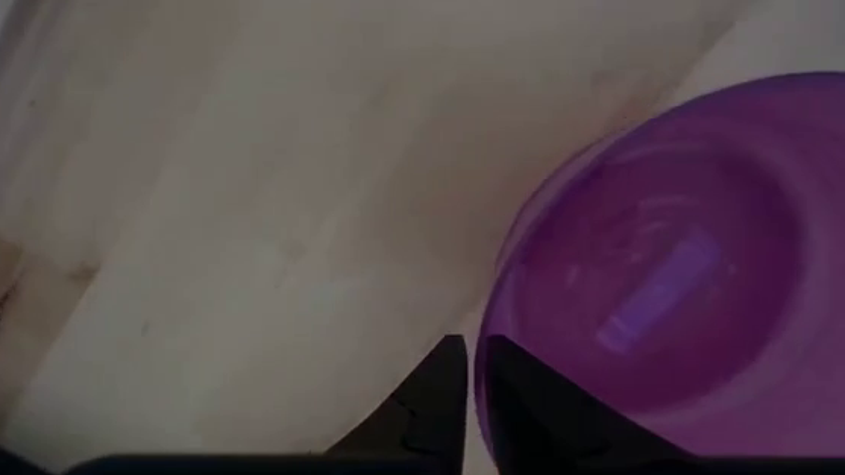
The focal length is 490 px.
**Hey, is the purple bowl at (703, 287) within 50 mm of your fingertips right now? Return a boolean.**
false

